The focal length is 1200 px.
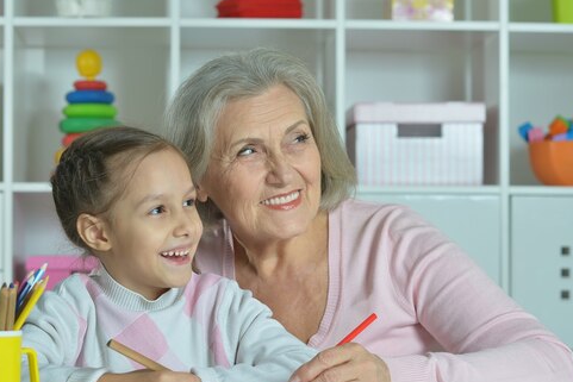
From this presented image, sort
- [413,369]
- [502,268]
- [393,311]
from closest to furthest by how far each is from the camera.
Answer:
[413,369] → [393,311] → [502,268]

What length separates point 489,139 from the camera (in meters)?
3.37

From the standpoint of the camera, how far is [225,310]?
1603 millimetres

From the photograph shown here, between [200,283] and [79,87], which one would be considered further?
[79,87]

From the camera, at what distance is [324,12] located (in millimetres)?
3466

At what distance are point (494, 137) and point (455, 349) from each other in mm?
1576

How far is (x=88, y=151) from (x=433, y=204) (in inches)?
66.3

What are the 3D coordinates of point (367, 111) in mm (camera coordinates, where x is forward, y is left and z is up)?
(3193, -215, 211)

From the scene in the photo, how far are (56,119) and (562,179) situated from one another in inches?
57.4

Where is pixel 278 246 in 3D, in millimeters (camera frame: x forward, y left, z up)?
(2022, 14, -94)

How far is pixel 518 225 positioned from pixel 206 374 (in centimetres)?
198

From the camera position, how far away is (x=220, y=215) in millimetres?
2065

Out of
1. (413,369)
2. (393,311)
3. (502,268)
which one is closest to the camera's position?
(413,369)

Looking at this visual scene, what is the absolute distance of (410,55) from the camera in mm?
3606

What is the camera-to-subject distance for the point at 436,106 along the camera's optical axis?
320cm

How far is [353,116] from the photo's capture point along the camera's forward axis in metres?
3.23

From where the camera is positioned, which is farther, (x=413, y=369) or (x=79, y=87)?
(x=79, y=87)

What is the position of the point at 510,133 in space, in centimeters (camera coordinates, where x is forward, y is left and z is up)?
(362, -67, 17)

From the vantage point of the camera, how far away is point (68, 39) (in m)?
3.40

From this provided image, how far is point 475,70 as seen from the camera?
354 centimetres

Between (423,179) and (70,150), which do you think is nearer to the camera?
(70,150)

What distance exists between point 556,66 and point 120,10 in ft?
4.32

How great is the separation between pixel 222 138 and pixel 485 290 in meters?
0.49
